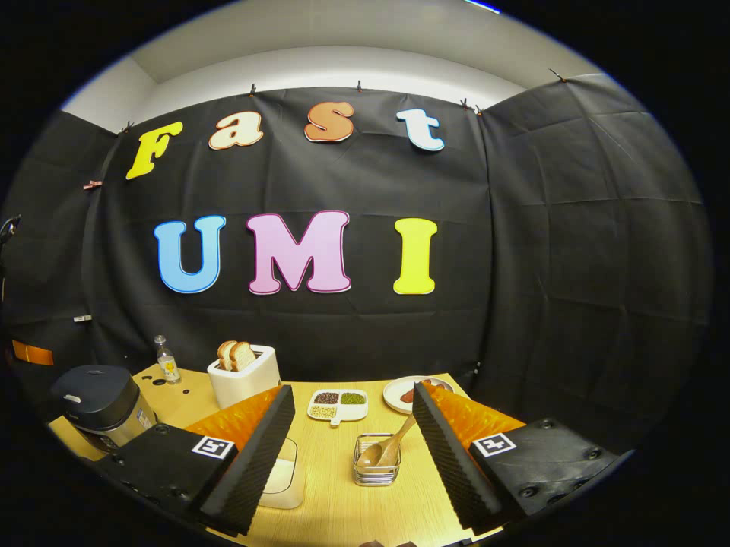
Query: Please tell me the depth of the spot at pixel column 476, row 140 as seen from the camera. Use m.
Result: Depth: 0.949 m.
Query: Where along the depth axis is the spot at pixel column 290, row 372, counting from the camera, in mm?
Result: Close to 816 mm.
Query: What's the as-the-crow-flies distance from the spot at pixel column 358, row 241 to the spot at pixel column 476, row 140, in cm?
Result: It comes to 85.9 cm.
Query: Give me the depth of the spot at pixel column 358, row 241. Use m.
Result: I'd say 0.855 m.
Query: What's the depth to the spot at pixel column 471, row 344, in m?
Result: The camera is 0.925 m from the spot at pixel column 471, row 344.
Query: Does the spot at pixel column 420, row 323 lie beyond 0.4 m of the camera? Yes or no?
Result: yes
